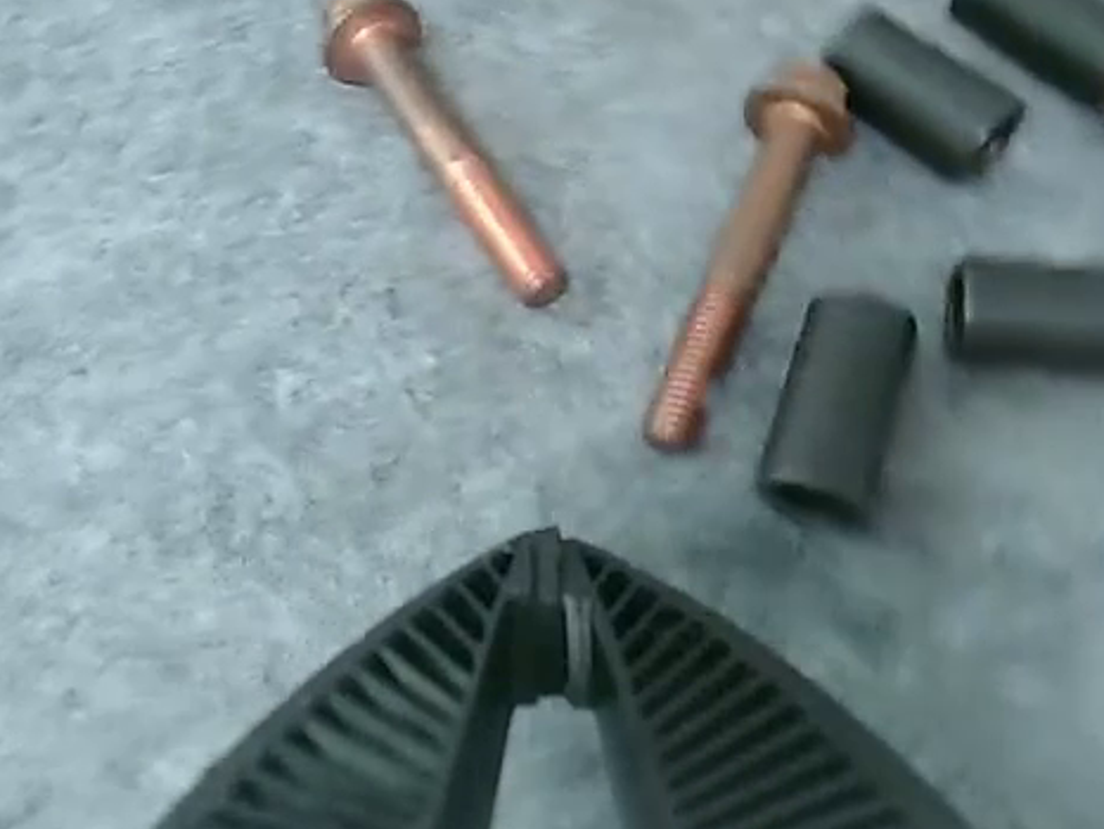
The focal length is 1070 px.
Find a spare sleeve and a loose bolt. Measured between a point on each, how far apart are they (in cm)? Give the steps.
Spare sleeve: at (837, 403), depth ≈ 16.2 cm
Loose bolt: at (735, 261), depth ≈ 18.1 cm
Offset across the image ≈ 2.7 cm
Depth offset = 18.1 - 16.2 = 1.9 cm
Distance = √(offset across the image² + depth offset²) = √(2.7² + 1.9²) = 3.3 cm
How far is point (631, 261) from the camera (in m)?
0.193
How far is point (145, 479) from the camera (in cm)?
18.1
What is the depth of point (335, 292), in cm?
19.5
